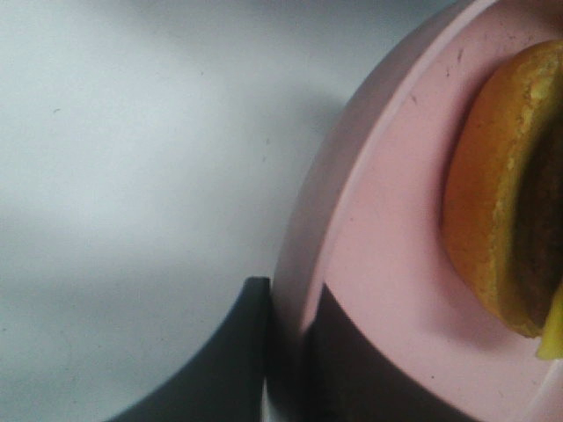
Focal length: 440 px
### Distance from camera to the spot at pixel [438, 361] minus distance to the spot at pixel [560, 286]: what is it?
1: 6.9 centimetres
2: 10.2 centimetres
3: 4.6 centimetres
4: 3.1 centimetres
4: 3.1 centimetres

### i need the depth for the spot at pixel [508, 278]
1: 8.7 centimetres
2: 14.2 centimetres
3: 37.2 centimetres
4: 22.9 centimetres
2: 14.2 centimetres

### Say the depth of the spot at pixel [266, 39].
1: 105.0 centimetres
2: 49.6 centimetres
3: 222.2 centimetres
4: 23.4 centimetres
4: 23.4 centimetres

### Could you tell me how far apart the spot at pixel [307, 347] and the spot at pixel [508, 278] really are?
1: 8.5 centimetres
2: 5.7 centimetres
3: 3.9 centimetres
1: 8.5 centimetres

